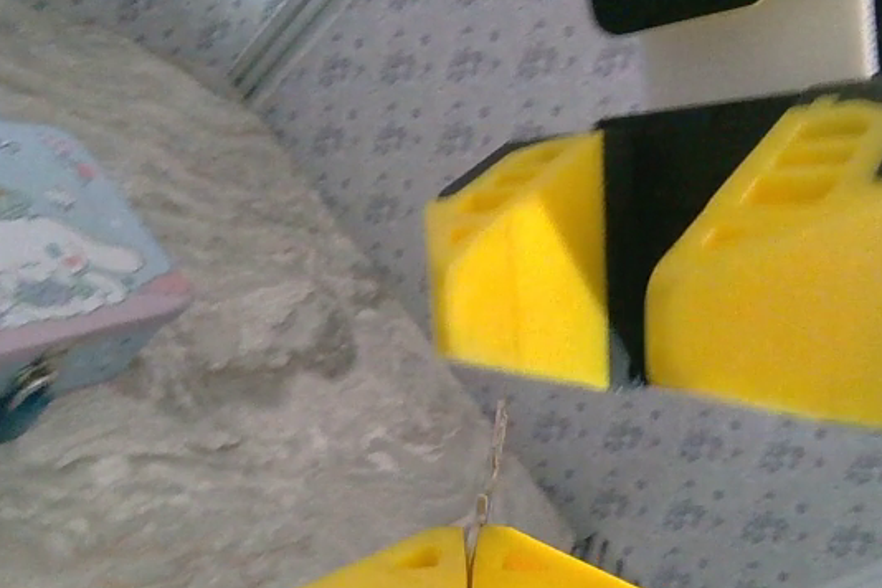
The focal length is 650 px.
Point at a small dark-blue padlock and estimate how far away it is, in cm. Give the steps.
Location: (18, 402)
Edge pixels: (5, 390), (36, 417)
Apparent size = √((36 − 5)² + (417 − 390)²) = 41 px
Real size ≈ 2.0 cm
Distance from the camera = focal length × real size ÷ apparent size = 650 × 2.0 ÷ 41 = 31.7 cm
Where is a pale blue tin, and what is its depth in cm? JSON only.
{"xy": [20, 265], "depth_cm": 28.8}
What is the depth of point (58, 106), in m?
0.508
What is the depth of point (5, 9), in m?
0.533
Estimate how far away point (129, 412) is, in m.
0.378
